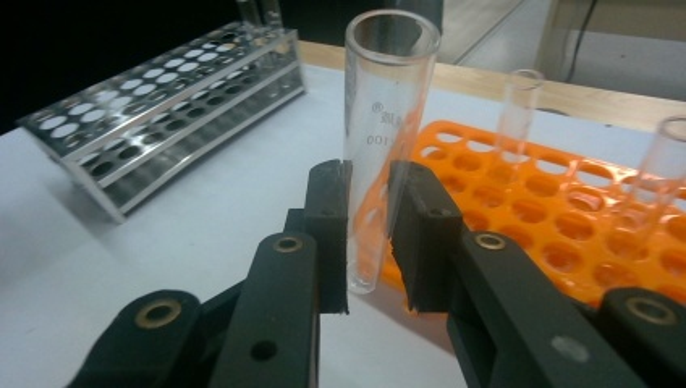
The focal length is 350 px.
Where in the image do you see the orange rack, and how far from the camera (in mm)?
(567, 219), 185 mm

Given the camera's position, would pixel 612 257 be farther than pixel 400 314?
No

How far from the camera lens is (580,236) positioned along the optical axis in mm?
176

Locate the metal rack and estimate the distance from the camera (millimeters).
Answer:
(162, 122), 310 millimeters

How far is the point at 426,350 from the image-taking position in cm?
19.3

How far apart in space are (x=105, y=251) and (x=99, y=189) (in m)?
0.049

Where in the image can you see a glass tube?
[381,146]

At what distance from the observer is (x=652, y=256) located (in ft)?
0.532

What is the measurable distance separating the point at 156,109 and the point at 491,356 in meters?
0.299

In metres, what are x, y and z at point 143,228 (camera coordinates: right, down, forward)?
(-0.164, 0.029, 0.288)

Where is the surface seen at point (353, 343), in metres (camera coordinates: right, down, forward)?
(0.006, 0.085, 0.200)

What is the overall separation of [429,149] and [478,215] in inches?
2.60

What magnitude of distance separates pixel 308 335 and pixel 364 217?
39 mm

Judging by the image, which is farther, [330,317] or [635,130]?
[635,130]

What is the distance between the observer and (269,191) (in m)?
0.302

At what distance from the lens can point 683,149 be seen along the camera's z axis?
124 mm

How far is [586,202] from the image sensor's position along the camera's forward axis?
0.630 ft

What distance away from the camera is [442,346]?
193 millimetres

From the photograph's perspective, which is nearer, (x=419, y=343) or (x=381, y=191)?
(x=381, y=191)

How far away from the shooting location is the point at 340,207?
3.17 inches
